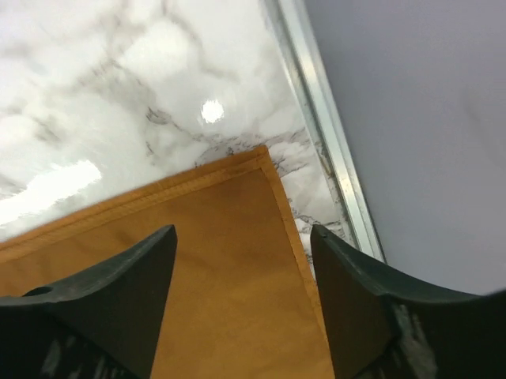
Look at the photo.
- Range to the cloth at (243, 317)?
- 9.1 inches
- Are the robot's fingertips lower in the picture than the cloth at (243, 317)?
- no
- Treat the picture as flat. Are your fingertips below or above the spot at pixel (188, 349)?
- above
